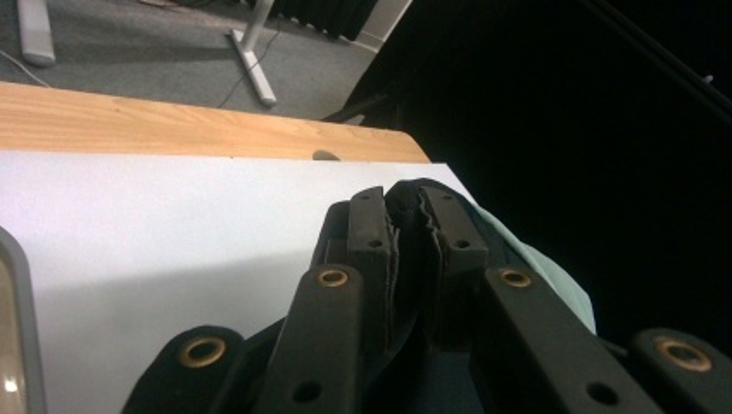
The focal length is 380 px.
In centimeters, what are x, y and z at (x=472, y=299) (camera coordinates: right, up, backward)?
(2.3, -2.0, -8.0)

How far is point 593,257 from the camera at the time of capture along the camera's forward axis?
1.067m

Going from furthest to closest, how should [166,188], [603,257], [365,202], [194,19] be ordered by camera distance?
[194,19]
[603,257]
[166,188]
[365,202]

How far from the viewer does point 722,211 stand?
898 mm

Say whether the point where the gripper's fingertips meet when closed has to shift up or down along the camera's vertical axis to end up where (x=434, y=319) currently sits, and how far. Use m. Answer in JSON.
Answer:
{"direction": "down", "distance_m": 0.019}

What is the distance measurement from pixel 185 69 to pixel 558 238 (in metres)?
1.433

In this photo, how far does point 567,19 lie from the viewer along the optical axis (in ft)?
3.717

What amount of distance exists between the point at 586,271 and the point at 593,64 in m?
0.607

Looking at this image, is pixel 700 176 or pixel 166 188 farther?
pixel 700 176

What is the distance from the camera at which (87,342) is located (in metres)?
0.213

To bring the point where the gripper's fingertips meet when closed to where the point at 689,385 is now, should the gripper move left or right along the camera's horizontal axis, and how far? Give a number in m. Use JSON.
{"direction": "right", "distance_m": 0.033}

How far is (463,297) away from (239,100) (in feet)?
5.058

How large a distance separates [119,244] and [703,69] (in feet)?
4.419

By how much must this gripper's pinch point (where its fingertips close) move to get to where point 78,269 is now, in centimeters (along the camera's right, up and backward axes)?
(-19.1, -3.3, -12.1)

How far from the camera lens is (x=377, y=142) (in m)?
0.611

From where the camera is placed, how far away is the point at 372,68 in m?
1.494

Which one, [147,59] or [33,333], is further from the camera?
[147,59]

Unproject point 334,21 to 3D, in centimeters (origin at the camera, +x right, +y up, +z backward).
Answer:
(-18.7, 114.9, -230.5)

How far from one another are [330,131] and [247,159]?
188 millimetres

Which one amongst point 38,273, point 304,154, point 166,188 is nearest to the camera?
point 38,273

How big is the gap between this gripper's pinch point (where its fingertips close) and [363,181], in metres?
0.372

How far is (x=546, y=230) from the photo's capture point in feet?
3.799

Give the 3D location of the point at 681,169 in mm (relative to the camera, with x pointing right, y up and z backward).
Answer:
(807, 95, -945)

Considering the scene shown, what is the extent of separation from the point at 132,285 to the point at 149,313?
0.074ft

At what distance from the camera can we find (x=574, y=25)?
1.119m

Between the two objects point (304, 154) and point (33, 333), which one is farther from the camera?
point (304, 154)

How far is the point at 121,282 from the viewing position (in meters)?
0.244
